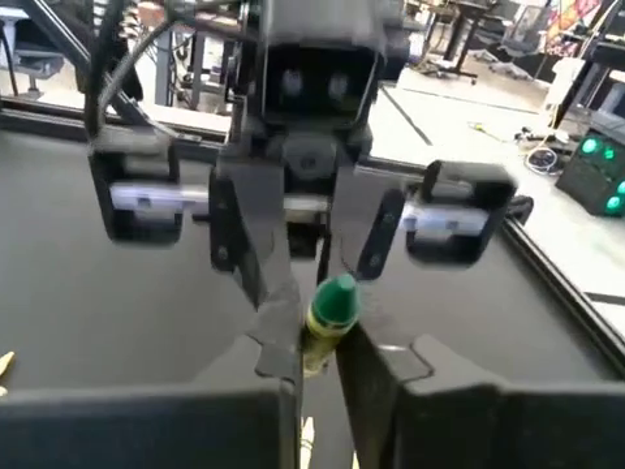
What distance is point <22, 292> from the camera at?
Depth: 0.323 m.
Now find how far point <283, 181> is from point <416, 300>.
My estimate is 0.302 m.
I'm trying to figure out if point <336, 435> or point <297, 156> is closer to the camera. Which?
Point <297, 156>, I think.
